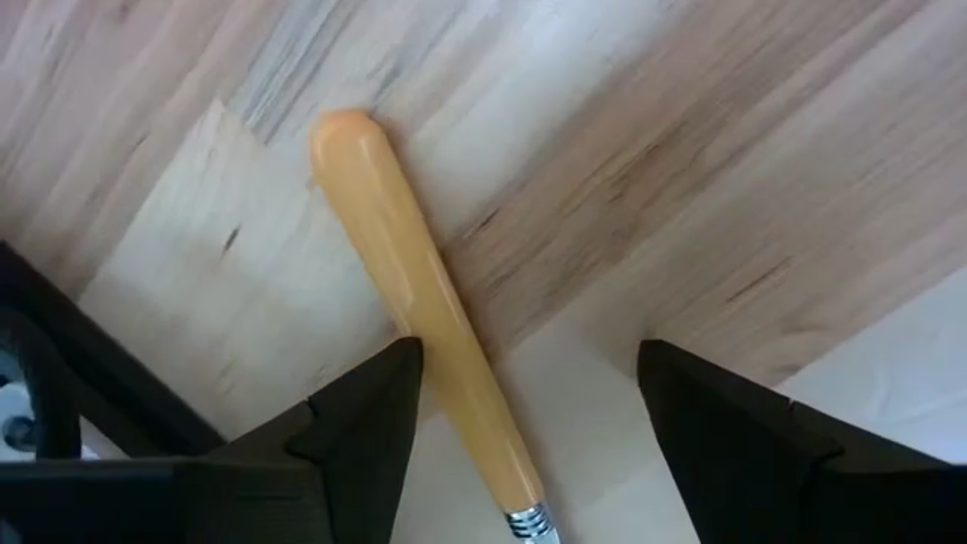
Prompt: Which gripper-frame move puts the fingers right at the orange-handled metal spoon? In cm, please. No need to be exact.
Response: left: 3 centimetres, up: 4 centimetres and back: 0 centimetres

